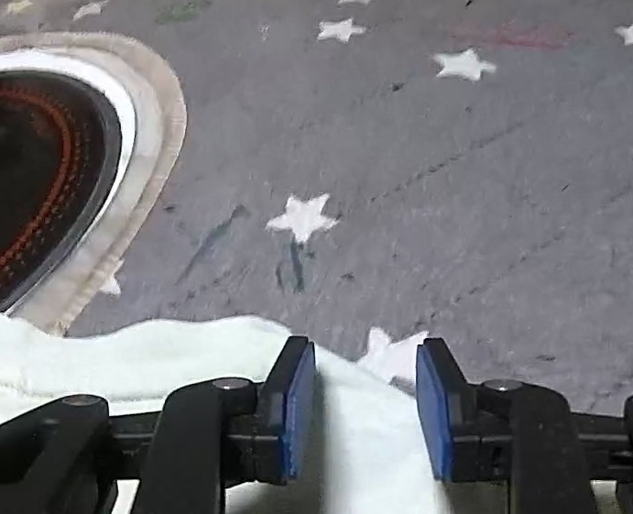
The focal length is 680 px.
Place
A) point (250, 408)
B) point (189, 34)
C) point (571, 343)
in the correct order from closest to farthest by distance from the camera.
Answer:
1. point (250, 408)
2. point (571, 343)
3. point (189, 34)

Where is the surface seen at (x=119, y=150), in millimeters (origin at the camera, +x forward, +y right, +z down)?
(288, -87, -45)

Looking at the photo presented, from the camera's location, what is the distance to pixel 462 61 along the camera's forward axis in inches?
11.91

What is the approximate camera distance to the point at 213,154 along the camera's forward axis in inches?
10.67

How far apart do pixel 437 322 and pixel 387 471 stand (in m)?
0.067

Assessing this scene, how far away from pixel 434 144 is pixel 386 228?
51mm

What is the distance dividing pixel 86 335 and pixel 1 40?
279 mm

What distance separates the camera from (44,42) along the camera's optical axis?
379 mm

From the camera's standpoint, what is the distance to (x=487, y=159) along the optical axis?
9.82 inches

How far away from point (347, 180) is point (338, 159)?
1.3cm

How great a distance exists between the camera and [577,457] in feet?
0.241

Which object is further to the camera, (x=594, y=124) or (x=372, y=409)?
(x=594, y=124)

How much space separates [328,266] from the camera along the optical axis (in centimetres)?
22.0

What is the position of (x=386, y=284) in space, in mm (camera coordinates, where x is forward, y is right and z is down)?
(211, 22, 9)

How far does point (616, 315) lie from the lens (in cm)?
18.9

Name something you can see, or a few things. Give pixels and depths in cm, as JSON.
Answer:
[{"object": "grey star-print cover", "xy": [547, 151], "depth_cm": 24.9}]

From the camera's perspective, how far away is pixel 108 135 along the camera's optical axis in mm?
300

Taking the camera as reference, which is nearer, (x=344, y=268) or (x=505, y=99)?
(x=344, y=268)
